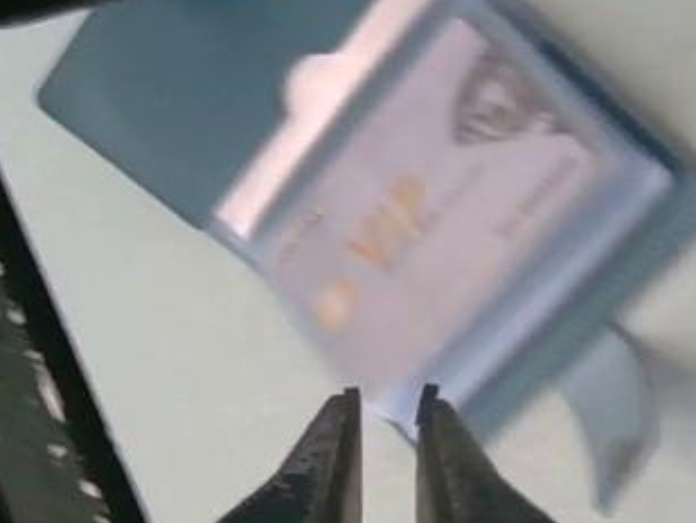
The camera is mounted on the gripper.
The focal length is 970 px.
Q: Depth ordering question: the surface at column 537, row 140 in front of the surface at column 14, row 93 relative to the camera? Return a boolean.
A: True
Q: what's the real distance the surface at column 616, row 510 to the surface at column 21, row 233
A: About 209 millimetres, straight-line.
Q: closer one? the surface at column 21, row 233 / the surface at column 541, row 86
A: Looks like the surface at column 541, row 86.
Q: How far back from the lens is the surface at column 604, row 348?
A: Roughly 242 millimetres from the viewpoint.
Q: Based on this photo, what's the distance between the surface at column 604, row 348 and the surface at column 537, row 140?
A: 55 millimetres
Q: Estimate how far from the lens the surface at column 616, row 510 is.
A: I'd say 245 millimetres.
